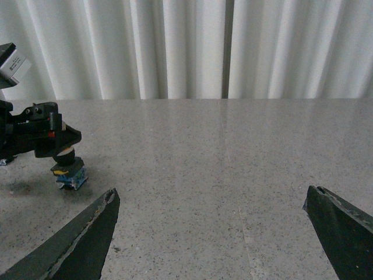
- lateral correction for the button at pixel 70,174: left
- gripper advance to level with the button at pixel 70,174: 18.5 cm
